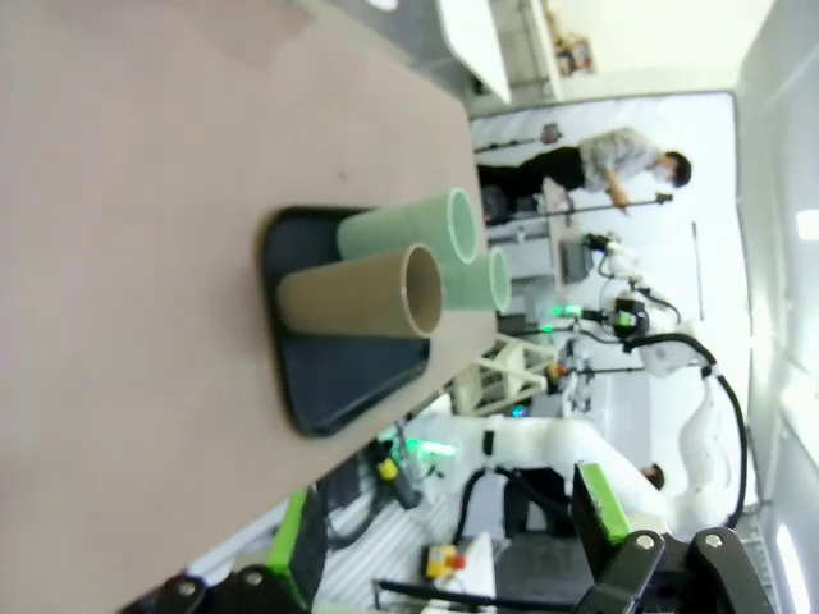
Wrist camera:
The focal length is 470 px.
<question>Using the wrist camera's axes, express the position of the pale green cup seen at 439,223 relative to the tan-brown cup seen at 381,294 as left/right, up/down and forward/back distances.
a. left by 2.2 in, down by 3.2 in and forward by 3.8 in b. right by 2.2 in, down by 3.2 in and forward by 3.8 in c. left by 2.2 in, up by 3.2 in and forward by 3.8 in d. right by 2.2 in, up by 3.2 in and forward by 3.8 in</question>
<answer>d</answer>
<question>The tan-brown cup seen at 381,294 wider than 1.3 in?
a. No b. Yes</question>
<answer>b</answer>
